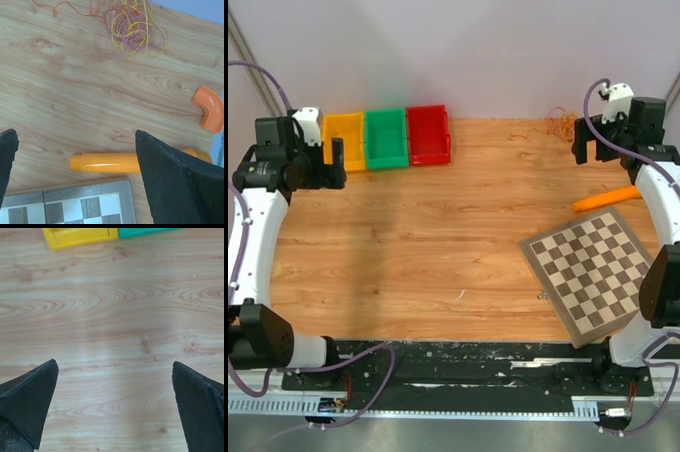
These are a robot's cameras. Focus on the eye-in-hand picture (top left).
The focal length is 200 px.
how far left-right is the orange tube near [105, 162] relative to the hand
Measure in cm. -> Right by 4 centimetres
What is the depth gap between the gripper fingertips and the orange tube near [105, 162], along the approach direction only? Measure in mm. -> 65 millimetres
